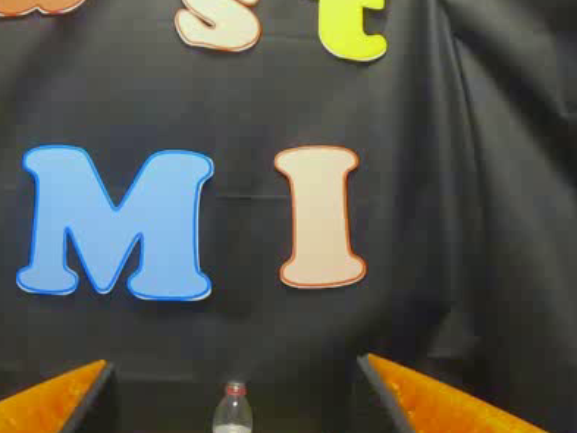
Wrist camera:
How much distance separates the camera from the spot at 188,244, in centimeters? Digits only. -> 85.1
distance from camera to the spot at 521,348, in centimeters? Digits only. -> 73.2
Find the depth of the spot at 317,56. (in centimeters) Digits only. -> 97.7
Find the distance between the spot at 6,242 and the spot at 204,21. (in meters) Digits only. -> 0.665
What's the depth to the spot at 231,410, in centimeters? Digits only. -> 67.4
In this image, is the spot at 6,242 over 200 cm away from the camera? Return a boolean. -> false
